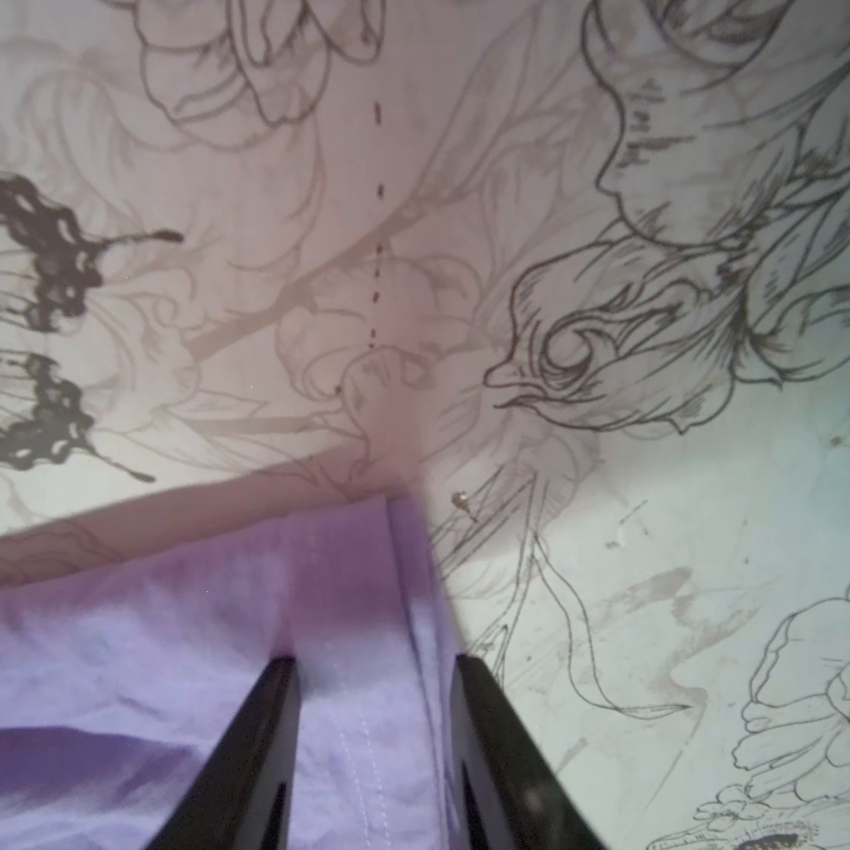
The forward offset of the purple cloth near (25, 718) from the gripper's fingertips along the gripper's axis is 0.7 cm.
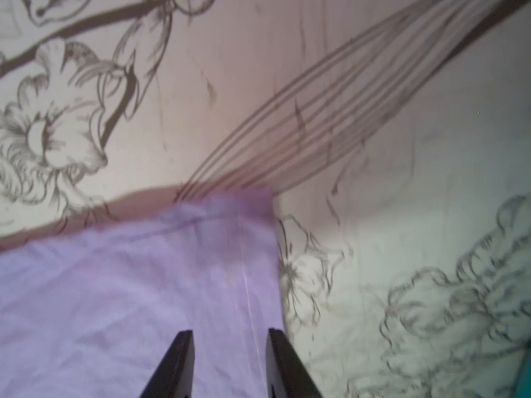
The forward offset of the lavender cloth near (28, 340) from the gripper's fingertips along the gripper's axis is 2.7 cm.
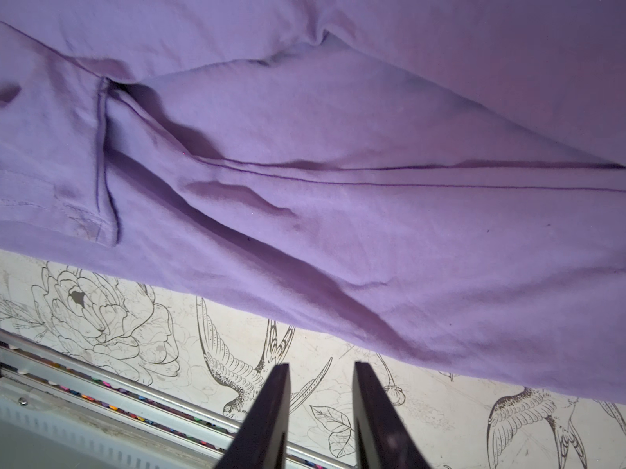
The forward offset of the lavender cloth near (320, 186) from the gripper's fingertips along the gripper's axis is 9.7 cm.
